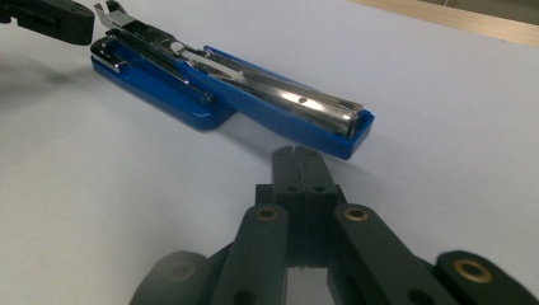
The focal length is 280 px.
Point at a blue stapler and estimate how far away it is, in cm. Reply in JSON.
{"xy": [202, 85], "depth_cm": 16.2}
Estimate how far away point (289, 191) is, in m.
0.078
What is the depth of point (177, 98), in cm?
17.5
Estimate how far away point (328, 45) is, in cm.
23.1
